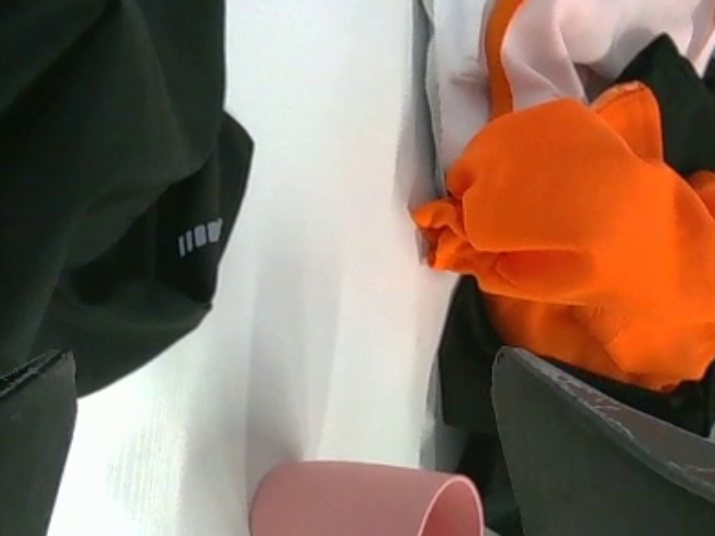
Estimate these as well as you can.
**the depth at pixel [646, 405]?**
Depth: 69.1 cm.

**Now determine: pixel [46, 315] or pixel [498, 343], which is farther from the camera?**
Pixel [498, 343] is the farther one.

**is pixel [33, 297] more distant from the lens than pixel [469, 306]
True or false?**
False.

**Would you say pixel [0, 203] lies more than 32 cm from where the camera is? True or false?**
False.

